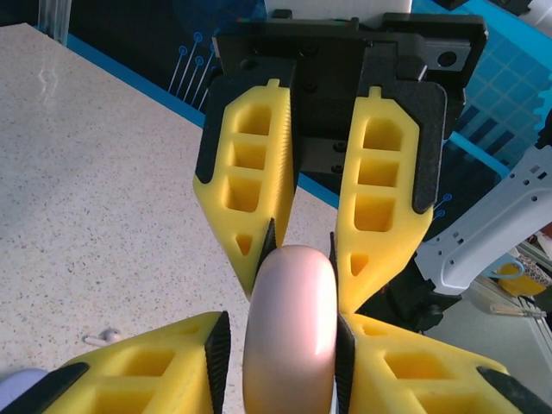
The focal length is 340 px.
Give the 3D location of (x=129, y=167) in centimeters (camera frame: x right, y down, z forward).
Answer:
(-22.1, -5.9, 50.6)

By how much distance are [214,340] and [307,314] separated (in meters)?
0.022

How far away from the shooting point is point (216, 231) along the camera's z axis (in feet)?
0.324

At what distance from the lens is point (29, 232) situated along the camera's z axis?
367mm

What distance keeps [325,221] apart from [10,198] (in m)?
0.494

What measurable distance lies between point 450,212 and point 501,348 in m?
0.289

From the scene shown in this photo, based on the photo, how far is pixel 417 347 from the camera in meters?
0.068

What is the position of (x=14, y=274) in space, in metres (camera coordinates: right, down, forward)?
(-0.261, 0.068, 0.332)

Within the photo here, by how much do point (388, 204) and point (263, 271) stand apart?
4.2 centimetres

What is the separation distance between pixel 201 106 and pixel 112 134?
0.776 feet

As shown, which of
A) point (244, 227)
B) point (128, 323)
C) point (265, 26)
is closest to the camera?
point (244, 227)

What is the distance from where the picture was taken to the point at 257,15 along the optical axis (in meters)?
0.601

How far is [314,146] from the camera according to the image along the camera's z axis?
0.497 ft

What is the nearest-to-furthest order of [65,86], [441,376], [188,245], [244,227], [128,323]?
[441,376]
[244,227]
[128,323]
[188,245]
[65,86]

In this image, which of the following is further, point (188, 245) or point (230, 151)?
point (188, 245)

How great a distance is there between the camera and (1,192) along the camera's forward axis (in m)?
0.382

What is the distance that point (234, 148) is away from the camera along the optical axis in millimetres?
106

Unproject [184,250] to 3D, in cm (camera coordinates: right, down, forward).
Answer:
(-12.4, 5.9, 45.2)

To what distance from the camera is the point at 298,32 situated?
0.377ft

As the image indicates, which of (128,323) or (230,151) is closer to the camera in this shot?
(230,151)

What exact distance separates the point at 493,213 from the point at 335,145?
1.004ft

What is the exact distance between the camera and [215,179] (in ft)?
0.332

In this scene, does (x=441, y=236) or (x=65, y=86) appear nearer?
(x=441, y=236)
